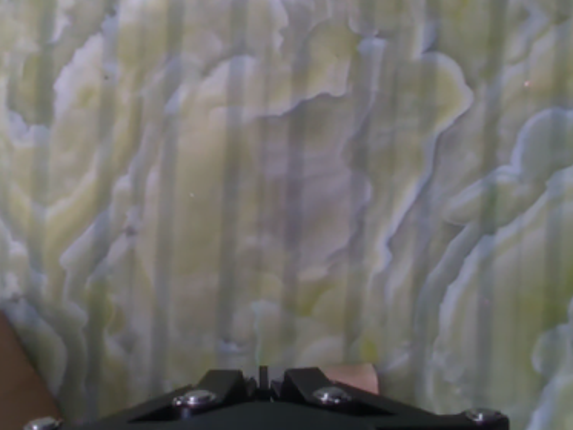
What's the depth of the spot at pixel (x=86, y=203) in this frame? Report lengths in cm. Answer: 43.1 centimeters
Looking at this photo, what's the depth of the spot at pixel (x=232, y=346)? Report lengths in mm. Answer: 432 millimeters
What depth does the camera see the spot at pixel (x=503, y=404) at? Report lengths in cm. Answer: 43.0 centimeters
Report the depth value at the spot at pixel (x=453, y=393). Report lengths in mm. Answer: 431 millimeters
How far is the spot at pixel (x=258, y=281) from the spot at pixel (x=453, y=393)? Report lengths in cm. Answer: 13.7 centimeters
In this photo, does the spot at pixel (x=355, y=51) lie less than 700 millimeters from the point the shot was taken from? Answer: yes
